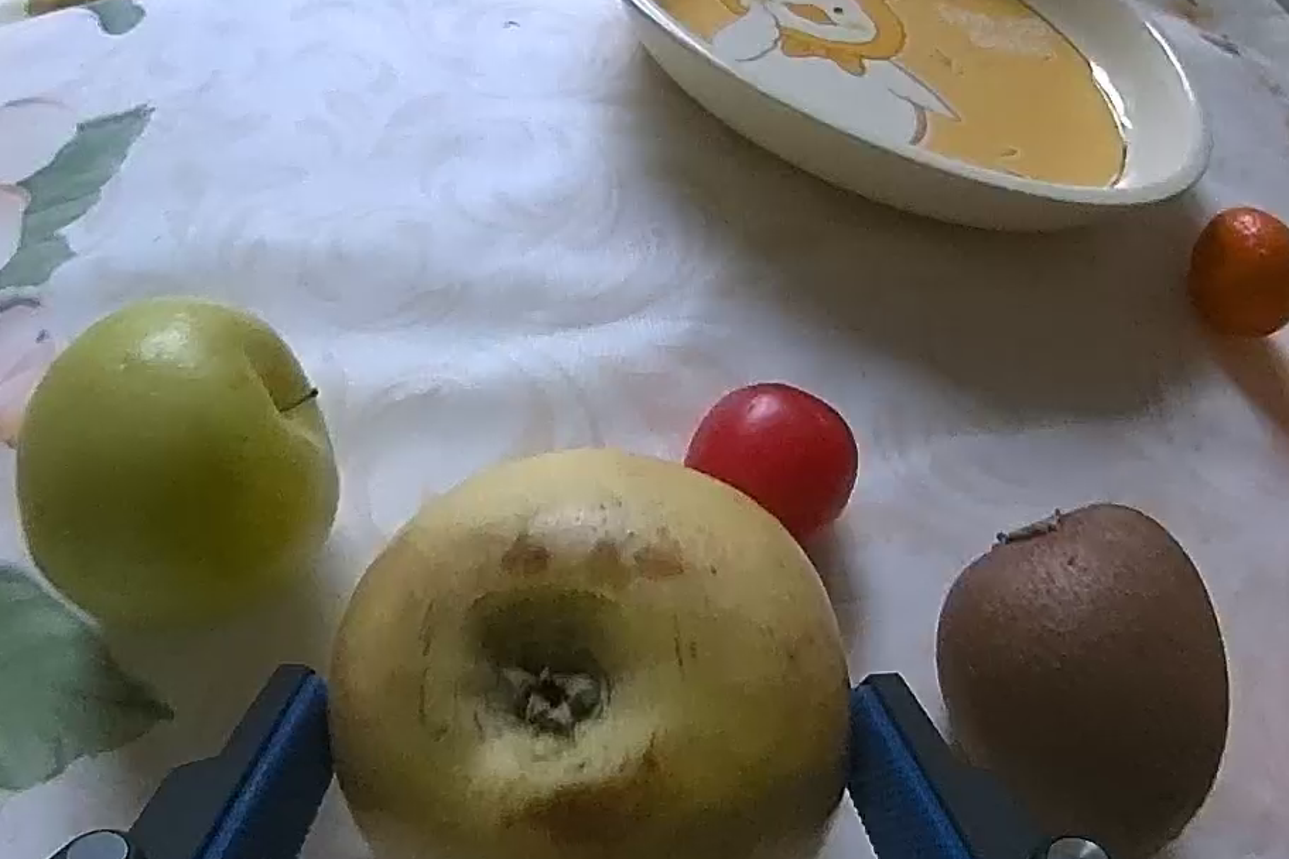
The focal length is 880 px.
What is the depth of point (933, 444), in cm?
17.6
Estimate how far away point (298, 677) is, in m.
0.105
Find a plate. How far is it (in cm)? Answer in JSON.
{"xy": [893, 161], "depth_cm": 17.4}
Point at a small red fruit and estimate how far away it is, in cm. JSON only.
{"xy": [776, 442], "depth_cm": 14.6}
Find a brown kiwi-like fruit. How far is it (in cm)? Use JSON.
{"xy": [1081, 660], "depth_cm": 11.6}
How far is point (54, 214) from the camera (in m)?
0.189
